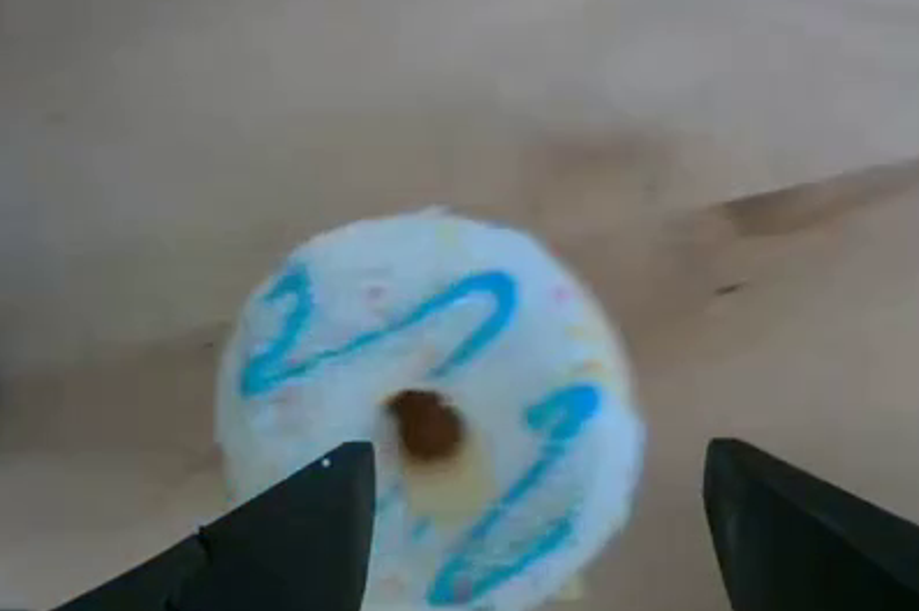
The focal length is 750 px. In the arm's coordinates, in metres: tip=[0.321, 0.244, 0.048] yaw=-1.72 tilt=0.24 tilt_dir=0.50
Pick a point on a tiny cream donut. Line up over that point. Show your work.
Tiny cream donut: pixel (422, 343)
Going straight down, the gripper lands at: (554, 438)
Error right in the image ~ -0.023 m
Error up in the image ~ 0.017 m
Image right, in the arm's axes = (cos(yaw), sin(yaw)) = (cos(-1.72), sin(-1.72)) = (-0.149, -0.989)
Image up, in the arm's axes = (-sin(yaw), cos(yaw)) = (0.989, -0.149)
Move = error right * image right + error up * image up = -0.023 * (-0.149, -0.989) + 0.017 * (0.989, -0.149) = (0.020, 0.020) m
Target = tip + move = (0.321, 0.244) + (0.020, 0.020) = (0.341, 0.264) m
Distance to move = sqrt(0.020**2 + 0.020**2) = 0.028 m
Lined up before moving (within 0.02 m)? 0.028 >= 0.02, so no
